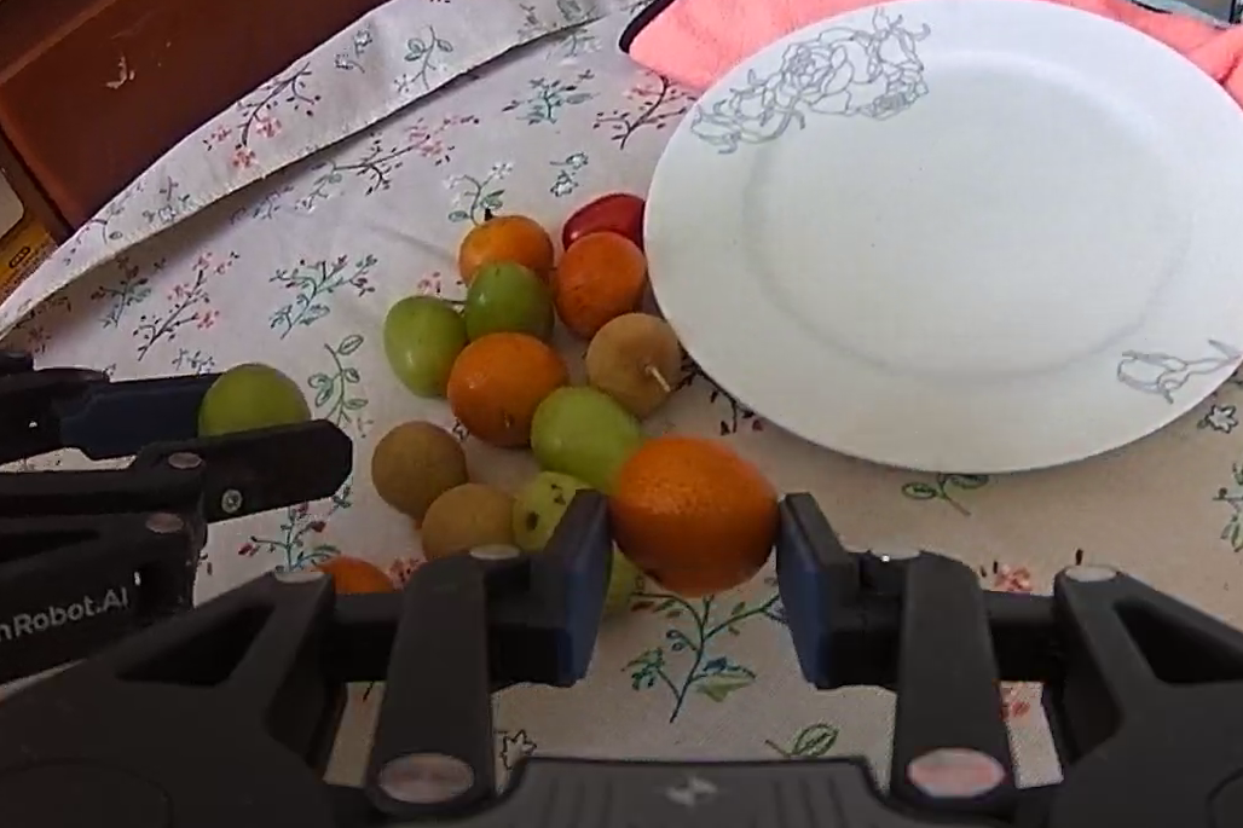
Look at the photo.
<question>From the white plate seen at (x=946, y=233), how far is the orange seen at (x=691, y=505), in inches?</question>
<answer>6.6 in.</answer>
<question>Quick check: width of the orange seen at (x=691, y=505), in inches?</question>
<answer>1.1 in.</answer>
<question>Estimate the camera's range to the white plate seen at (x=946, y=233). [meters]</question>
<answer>0.272 m.</answer>
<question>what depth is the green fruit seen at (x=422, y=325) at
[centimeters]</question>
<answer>26.7 cm.</answer>
